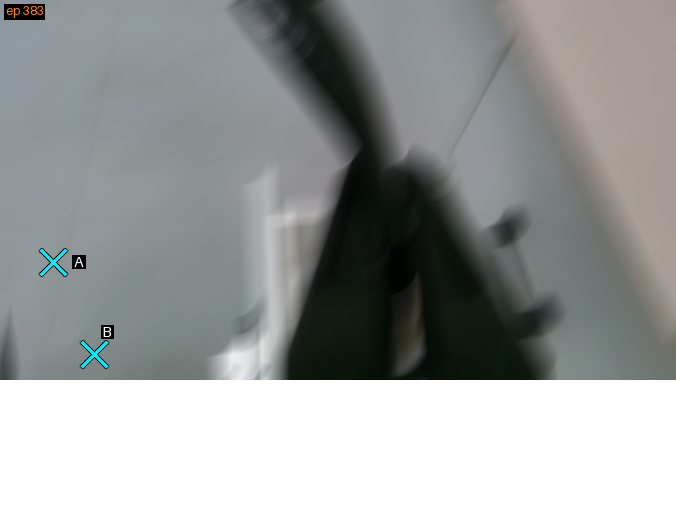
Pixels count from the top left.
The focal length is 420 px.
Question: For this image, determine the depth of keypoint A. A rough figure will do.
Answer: 1.2 meters

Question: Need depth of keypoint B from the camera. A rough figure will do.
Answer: 1.1 meters

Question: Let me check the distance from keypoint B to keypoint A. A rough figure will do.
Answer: 0.3 meters

